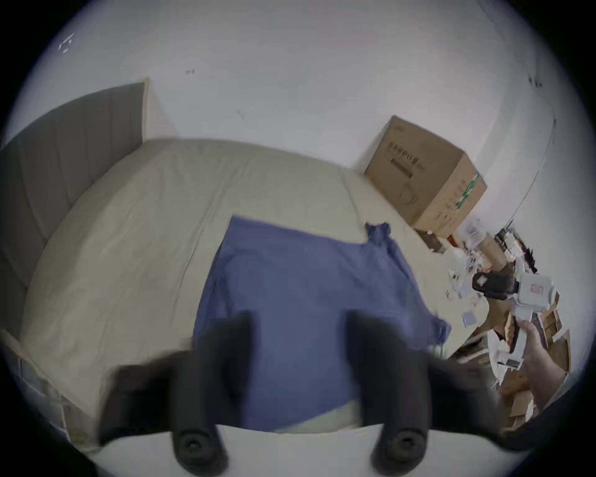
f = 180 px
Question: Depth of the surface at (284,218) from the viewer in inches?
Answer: 19.9 inches.

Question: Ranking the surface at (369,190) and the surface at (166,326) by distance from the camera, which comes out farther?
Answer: The surface at (369,190).

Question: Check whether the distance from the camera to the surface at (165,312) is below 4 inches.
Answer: No.

